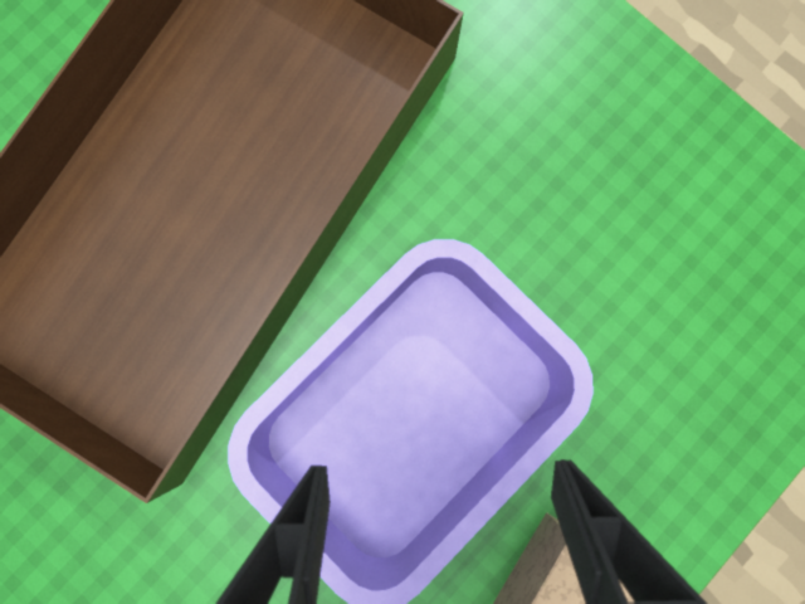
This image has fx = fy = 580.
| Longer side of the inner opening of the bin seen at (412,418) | 14.0 cm |
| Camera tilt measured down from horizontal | 84° |
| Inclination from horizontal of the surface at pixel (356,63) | 0° |
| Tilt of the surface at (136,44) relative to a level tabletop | 90° |
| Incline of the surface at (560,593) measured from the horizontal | 0° |
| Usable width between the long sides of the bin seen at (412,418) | 9.6 cm |
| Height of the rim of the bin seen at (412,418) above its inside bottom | 4.5 cm |
